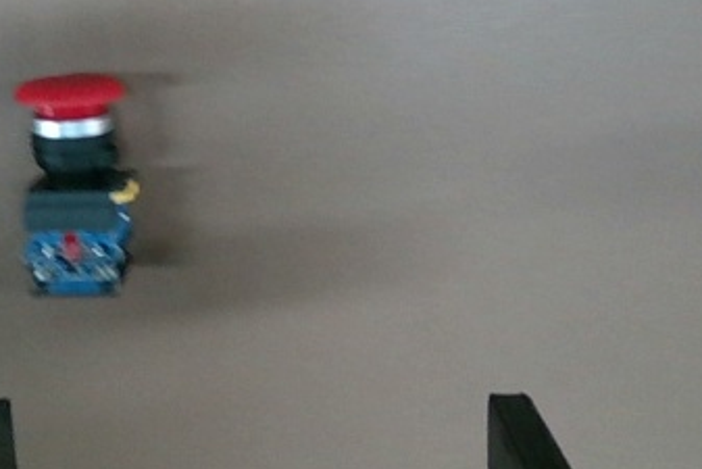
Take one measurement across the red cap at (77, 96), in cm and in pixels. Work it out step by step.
True size ≈ 3.8 cm
Edges: (15, 96), (121, 96)
Apparent size = 121 - 15 = 106 px
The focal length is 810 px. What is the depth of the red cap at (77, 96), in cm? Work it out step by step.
Depth = focal length × true size / apparent size = 810 × 3.8 / 106 = 29.0 cm
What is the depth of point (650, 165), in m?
0.32
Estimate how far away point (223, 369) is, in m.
0.33
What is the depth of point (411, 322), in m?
0.33
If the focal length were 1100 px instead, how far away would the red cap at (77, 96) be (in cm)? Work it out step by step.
Depth = focal length × true size / apparent size = 1100 × 3.8 / 106 = 39.4 cm
